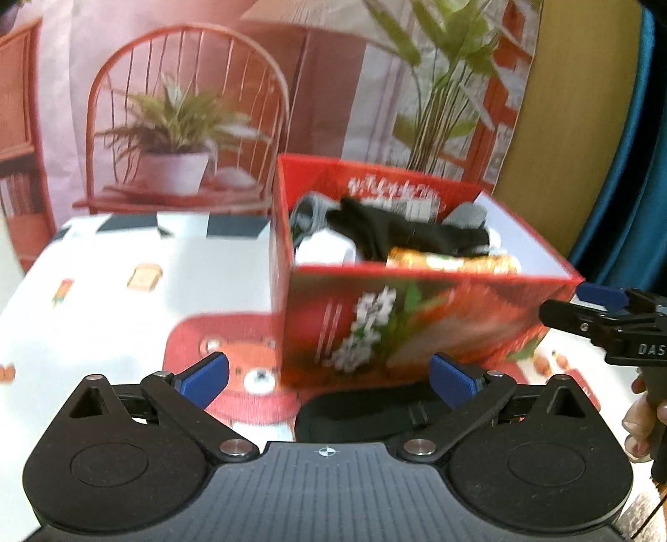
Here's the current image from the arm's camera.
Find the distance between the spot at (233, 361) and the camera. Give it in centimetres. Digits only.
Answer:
25.3
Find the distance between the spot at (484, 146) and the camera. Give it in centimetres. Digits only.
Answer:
57.1
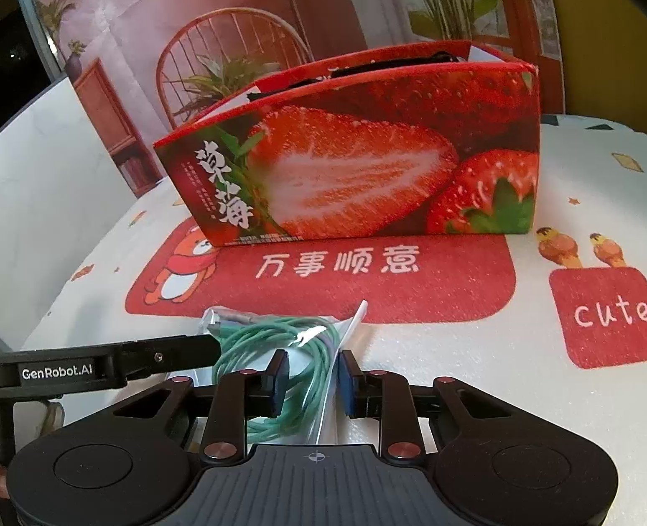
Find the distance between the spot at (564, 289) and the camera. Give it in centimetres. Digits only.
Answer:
15.9
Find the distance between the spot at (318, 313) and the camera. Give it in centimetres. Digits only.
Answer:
21.2
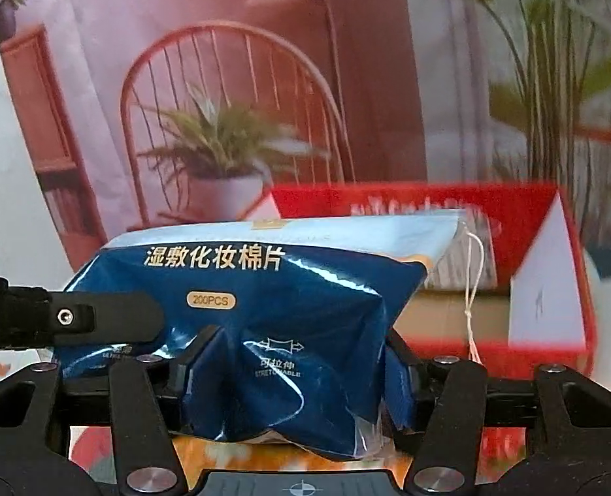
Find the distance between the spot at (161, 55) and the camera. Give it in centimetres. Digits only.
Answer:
73.8
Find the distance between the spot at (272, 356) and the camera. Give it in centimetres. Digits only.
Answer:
13.8
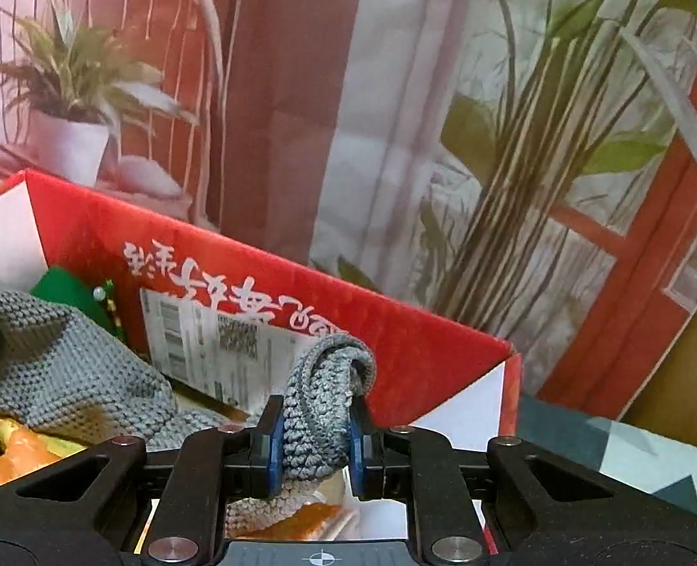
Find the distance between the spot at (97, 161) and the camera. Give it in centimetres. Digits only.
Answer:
52.0
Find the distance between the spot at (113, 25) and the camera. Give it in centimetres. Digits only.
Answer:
41.4
